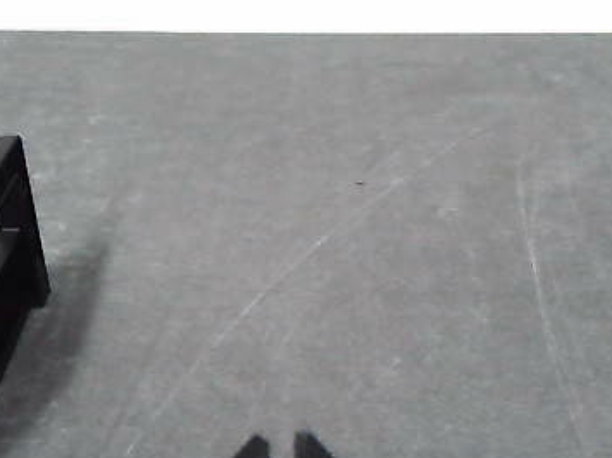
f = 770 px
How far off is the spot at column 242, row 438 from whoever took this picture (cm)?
~28.0 cm

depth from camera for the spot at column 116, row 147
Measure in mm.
~488 mm

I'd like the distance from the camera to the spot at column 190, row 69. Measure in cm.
~61.4 cm

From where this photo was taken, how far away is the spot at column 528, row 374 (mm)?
~315 mm

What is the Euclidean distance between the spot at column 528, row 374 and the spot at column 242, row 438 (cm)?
~12.0 cm

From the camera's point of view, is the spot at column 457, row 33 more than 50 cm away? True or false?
true

